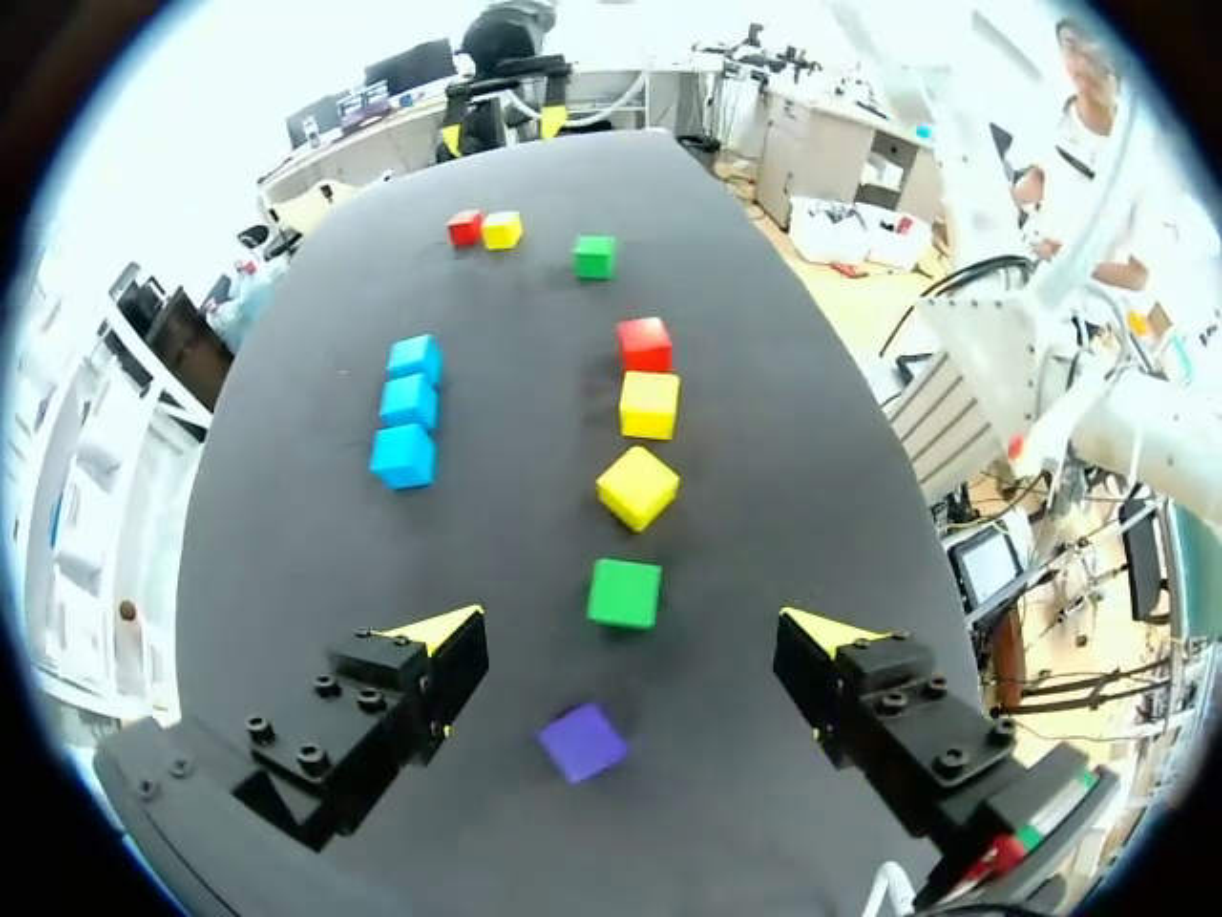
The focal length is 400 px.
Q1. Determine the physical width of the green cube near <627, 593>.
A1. ~3.5 centimeters

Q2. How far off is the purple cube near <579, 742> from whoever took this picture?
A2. ~15.2 centimeters

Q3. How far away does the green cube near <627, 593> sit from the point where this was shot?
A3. ~18.6 centimeters

